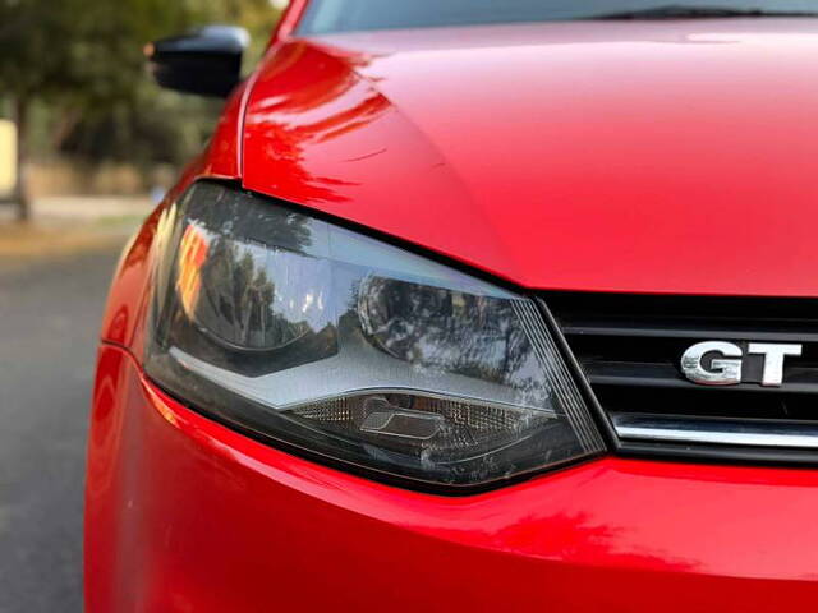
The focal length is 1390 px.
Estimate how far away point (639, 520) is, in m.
1.422
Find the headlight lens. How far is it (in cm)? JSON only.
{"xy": [357, 348], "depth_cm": 150.5}
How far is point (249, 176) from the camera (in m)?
1.593
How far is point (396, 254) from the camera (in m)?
1.511
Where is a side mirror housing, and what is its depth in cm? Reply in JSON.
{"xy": [200, 60], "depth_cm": 241.6}
